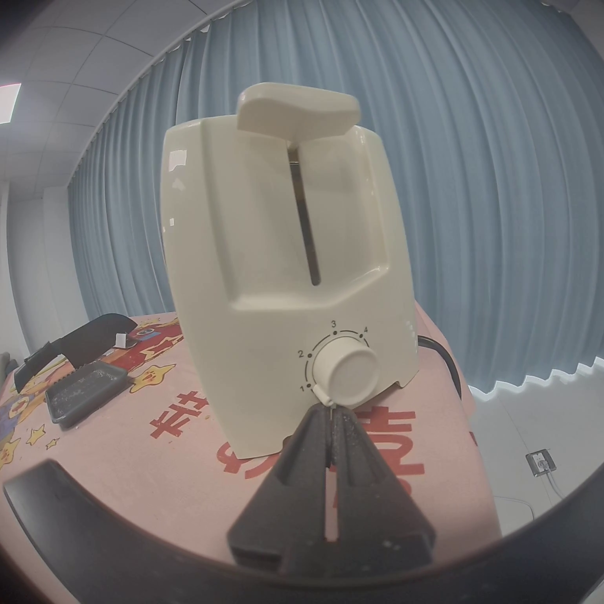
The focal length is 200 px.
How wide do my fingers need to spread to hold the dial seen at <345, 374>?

30 mm

